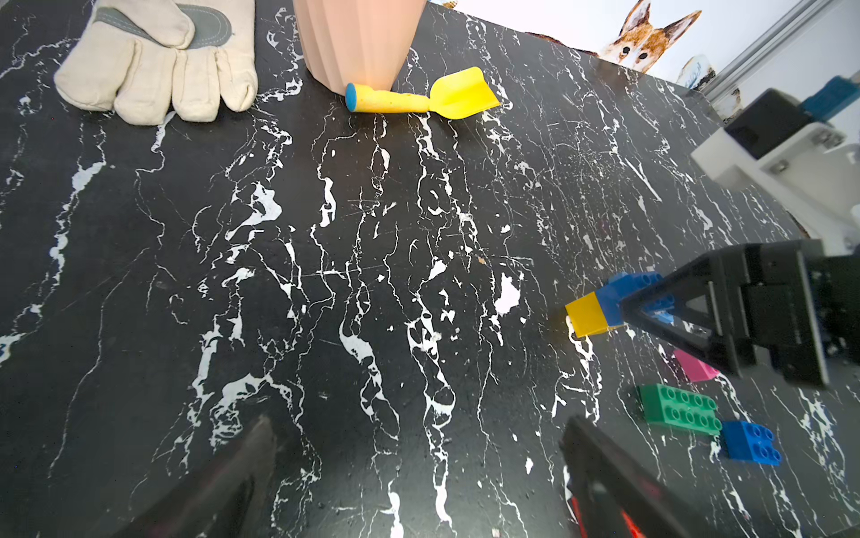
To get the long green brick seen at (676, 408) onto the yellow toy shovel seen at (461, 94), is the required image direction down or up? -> up
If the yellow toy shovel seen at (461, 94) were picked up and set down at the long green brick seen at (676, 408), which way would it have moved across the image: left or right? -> right
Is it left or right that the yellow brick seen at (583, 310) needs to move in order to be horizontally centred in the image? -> left
